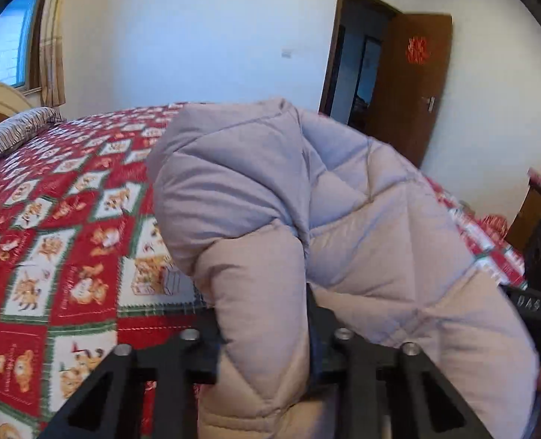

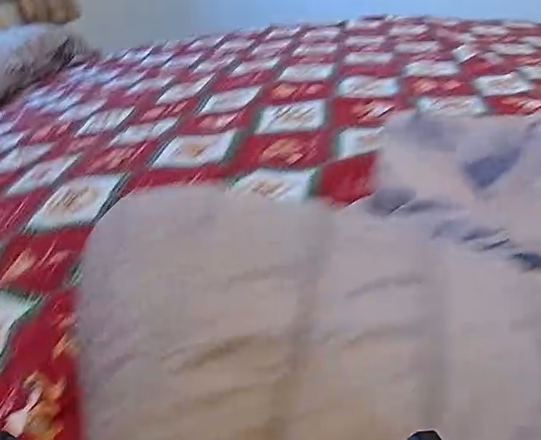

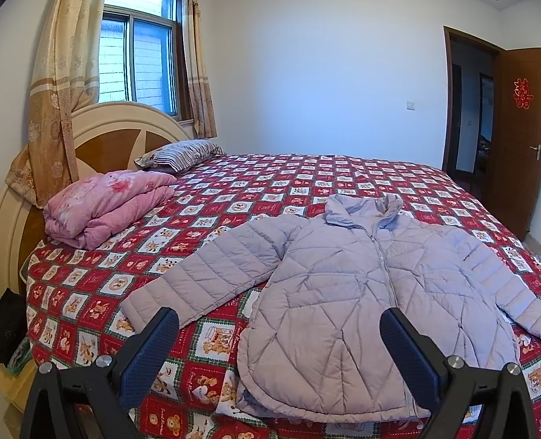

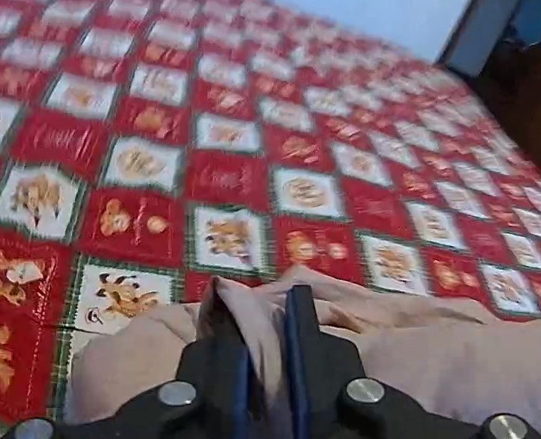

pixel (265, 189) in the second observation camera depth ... 0.45 meters
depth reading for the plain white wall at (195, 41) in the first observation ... 1.46 meters
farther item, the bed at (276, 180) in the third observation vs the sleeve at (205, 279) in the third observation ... The bed
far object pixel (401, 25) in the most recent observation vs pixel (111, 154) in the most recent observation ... Pixel (401, 25) in the most recent observation
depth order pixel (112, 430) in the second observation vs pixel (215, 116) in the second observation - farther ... Pixel (215, 116) in the second observation
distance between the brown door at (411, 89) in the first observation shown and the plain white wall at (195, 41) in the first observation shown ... 2.10 meters
